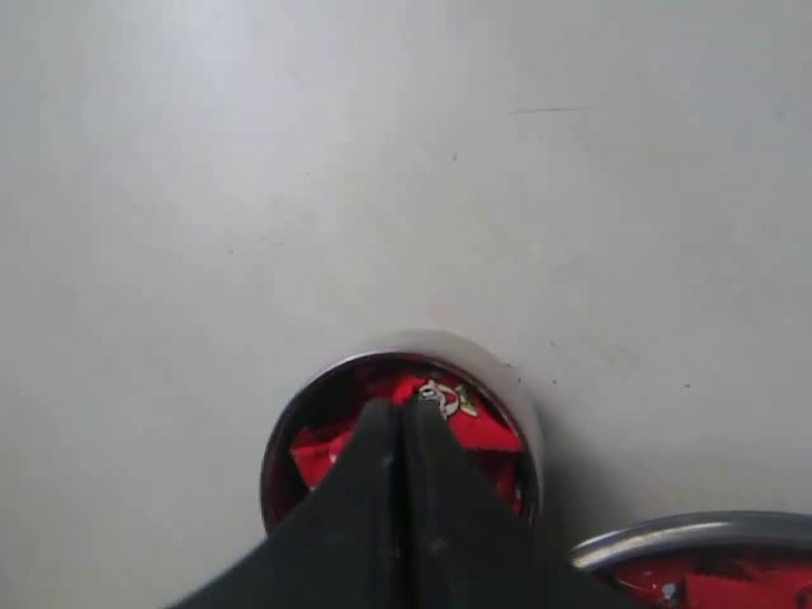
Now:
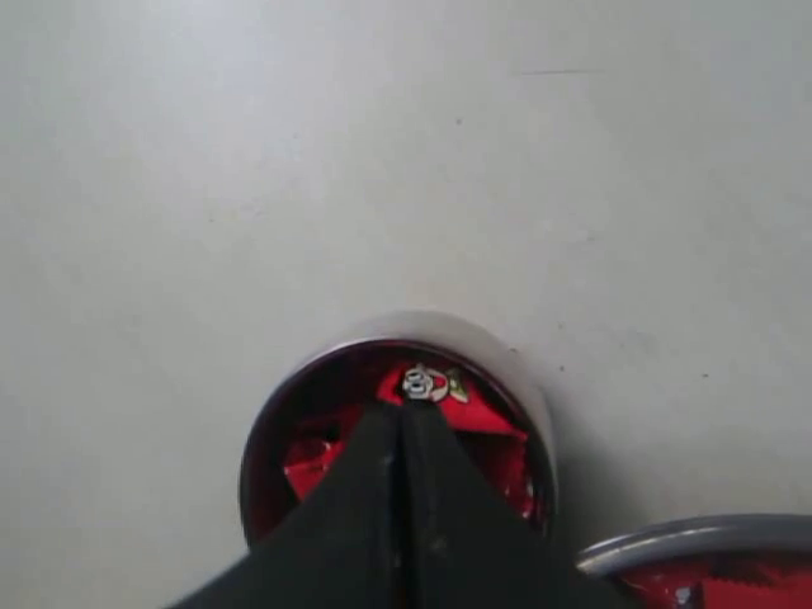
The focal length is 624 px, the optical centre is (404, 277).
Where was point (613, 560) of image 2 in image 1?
[602, 556]
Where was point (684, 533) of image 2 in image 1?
[670, 530]
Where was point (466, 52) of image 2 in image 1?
[459, 93]
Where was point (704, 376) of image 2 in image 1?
[687, 386]
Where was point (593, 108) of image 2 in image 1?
[577, 141]
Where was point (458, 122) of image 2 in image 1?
[454, 156]
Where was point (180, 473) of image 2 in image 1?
[201, 486]
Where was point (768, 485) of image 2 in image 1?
[749, 487]
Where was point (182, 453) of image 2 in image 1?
[202, 467]
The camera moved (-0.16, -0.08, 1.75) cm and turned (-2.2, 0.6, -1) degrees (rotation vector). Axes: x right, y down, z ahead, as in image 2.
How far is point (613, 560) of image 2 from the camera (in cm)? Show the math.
In image 1: (602, 556)
Lens distortion: small
With the camera's turn undone = (602, 556) rotated by (2.2, -0.6, 1) degrees = (587, 530)
Shift in y = 530 − 560 = -30 px
Pixels from centre = 530 − 277 = 253 px
Depth = (focal length × move down − pixels from centre × move ahead) ÷ shift = (624 × (-0.08) − 253 × 1.75) ÷ (-30) = (-49.92 − 442.75) ÷ (-30) = -492.67 ÷ (-30) = 16.4 cm
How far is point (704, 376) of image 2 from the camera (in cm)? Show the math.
In image 1: (687, 386)
Lens distortion: small
With the camera's turn undone = (687, 386) rotated by (2.2, -0.6, 1) degrees = (676, 366)
Shift in x = 676 − 704 = -28 px
Pixels from centre = 676 − 404 = 272 px
Depth = (focal length × move right − pixels from centre × move ahead) ÷ shift = (624 × (-0.16) − 272 × 1.75) ÷ (-28) = (-99.84 − 476) ÷ (-28) = -575.84 ÷ (-28) = 20.6 cm
